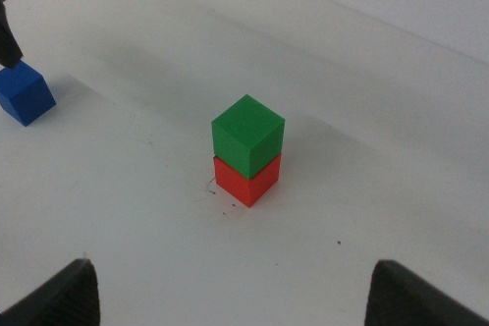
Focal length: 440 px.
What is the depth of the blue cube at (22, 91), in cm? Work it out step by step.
True size ≈ 6.8 cm
Edge pixels: (1, 106), (43, 78)
Size in pixels = √((43 − 1)² + (106 − 78)²) = 50 px
Depth = focal length × true size / size in pixels = 440 × 6.8 / 50 = 59.8 cm
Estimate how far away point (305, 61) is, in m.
0.62
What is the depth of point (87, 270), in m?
0.11
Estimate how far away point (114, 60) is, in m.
0.63
